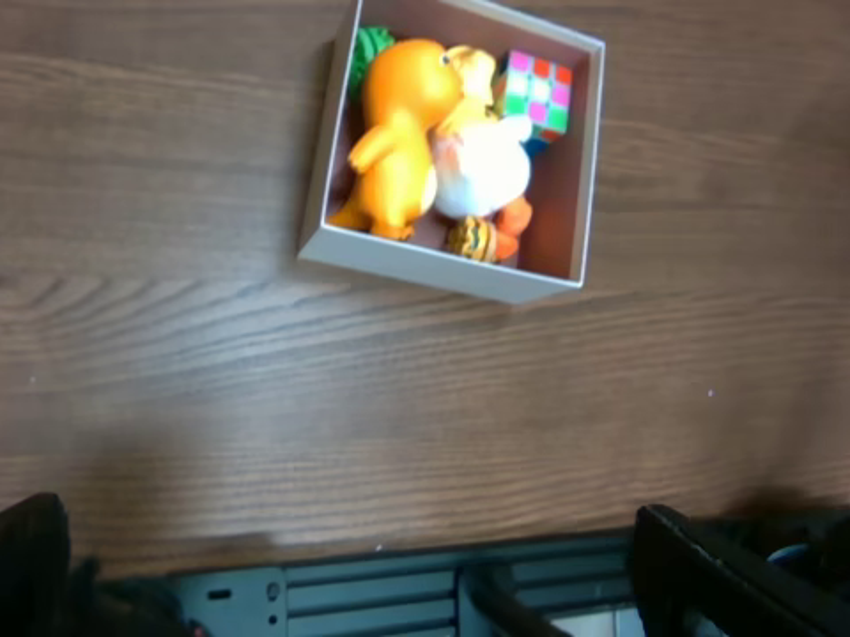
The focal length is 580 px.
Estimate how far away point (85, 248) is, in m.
0.404
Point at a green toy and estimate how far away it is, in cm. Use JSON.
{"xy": [372, 36], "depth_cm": 42.3}
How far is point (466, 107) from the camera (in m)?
0.431
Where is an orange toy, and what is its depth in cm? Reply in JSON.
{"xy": [411, 89], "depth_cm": 38.6}
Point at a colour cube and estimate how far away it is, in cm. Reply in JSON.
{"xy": [533, 80], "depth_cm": 44.8}
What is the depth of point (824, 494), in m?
0.553
